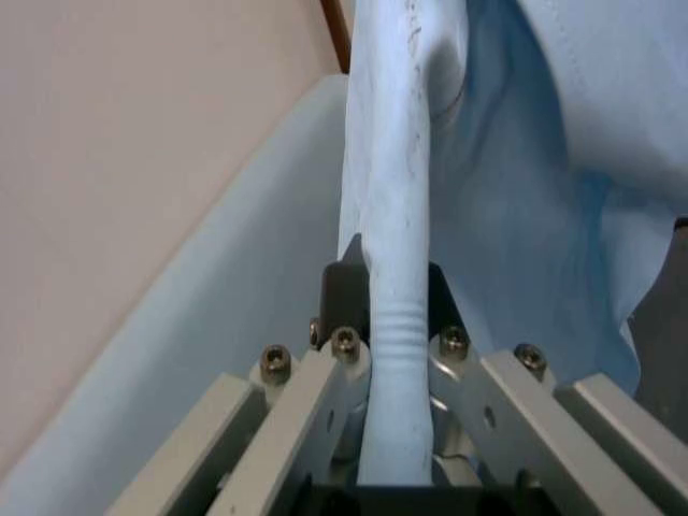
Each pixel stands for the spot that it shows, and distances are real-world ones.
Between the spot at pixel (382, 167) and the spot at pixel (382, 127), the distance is 0.010 m.
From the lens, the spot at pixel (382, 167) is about 0.112 m away.
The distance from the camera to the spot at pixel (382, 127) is 0.113 m.
